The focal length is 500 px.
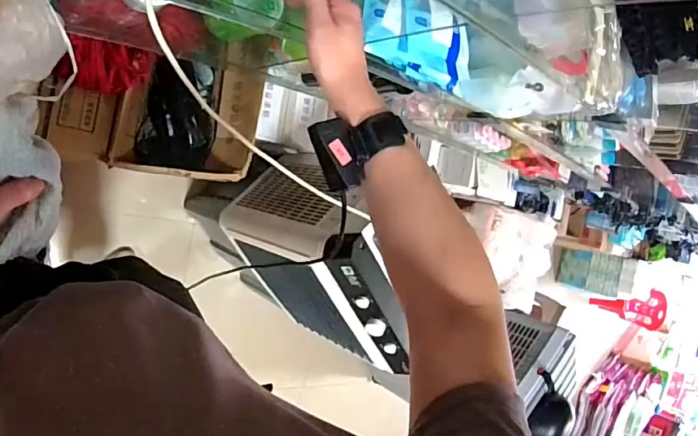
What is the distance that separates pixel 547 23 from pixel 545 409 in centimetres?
135.3

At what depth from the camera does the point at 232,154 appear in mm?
994

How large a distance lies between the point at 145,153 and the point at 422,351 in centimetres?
78.8

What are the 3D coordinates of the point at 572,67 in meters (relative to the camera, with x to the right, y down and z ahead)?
(0.244, -0.150, 0.472)

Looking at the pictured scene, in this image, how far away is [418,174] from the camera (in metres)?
0.47

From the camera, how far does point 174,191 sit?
56.82 inches

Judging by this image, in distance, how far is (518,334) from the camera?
164.4 cm

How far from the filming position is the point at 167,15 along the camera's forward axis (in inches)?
28.59

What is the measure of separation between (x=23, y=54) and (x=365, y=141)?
15.55 inches

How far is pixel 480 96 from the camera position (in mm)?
732

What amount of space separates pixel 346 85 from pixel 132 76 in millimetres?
488

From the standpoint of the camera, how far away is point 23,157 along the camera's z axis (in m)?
0.34

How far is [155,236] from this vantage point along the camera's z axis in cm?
142.1

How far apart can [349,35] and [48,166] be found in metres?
0.32

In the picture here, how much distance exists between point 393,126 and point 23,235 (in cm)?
36.8

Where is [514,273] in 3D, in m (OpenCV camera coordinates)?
(0.593, 0.187, 1.685)

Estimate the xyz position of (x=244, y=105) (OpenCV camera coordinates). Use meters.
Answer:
(-0.210, -0.231, 0.993)

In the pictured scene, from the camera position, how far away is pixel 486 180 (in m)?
1.37
